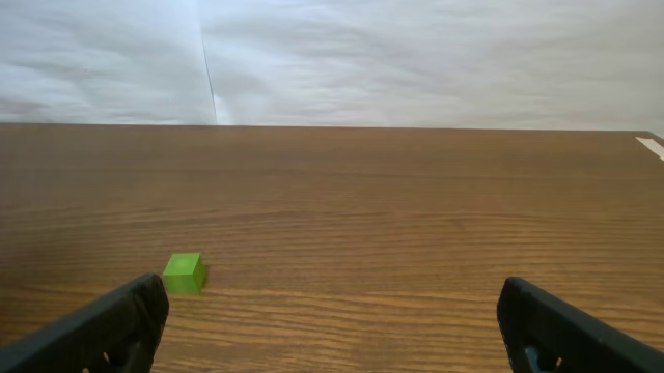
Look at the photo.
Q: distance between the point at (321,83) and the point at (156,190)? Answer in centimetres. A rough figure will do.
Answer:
Looks like 31 cm.
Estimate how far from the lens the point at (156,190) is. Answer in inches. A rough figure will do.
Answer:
Maybe 18 in.
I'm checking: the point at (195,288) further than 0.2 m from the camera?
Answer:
Yes.
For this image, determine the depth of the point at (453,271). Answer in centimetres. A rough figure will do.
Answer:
Roughly 33 cm.
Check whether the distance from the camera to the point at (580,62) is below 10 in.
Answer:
No.
